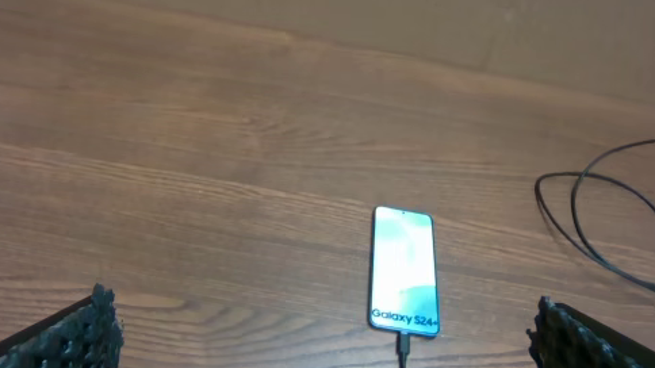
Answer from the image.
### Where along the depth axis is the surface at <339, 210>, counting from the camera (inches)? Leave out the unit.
21.7

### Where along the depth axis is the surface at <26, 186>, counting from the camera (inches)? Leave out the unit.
19.5

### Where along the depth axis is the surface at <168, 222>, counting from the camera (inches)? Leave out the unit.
19.6

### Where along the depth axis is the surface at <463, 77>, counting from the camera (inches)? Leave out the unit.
31.5

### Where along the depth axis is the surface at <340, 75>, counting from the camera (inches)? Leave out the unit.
29.1

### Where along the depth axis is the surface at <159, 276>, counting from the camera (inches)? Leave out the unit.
17.9

